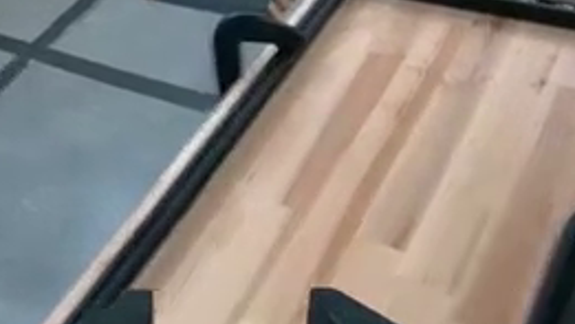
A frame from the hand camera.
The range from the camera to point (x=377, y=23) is 0.82 metres.
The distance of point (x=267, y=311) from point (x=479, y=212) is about 0.20 metres.
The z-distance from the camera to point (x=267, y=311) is 0.56 metres.
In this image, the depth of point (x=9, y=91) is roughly 2.19 metres.
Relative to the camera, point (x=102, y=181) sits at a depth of 1.89 metres.
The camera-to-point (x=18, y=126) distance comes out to 2.06 metres.
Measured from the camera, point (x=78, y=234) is 1.76 metres away.
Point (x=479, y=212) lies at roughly 0.62 metres from the camera.
